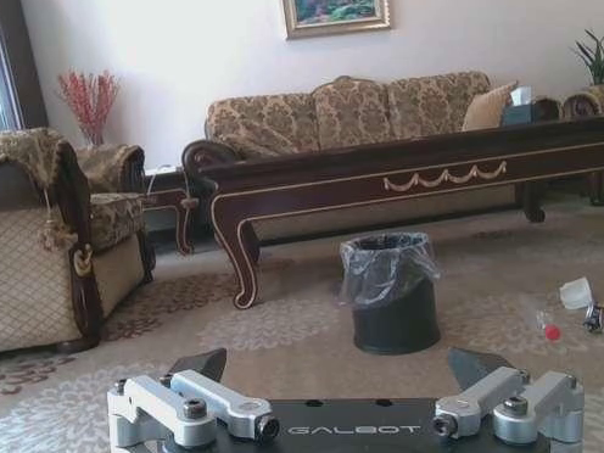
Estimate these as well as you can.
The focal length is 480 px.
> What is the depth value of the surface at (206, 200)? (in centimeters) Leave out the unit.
292.6
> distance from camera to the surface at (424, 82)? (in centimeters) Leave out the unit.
344.3
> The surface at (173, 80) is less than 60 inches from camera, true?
No.
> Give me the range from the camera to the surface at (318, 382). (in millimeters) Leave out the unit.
1060
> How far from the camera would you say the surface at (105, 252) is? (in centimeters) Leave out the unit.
172.8
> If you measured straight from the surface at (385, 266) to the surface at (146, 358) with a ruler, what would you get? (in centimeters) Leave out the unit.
73.2
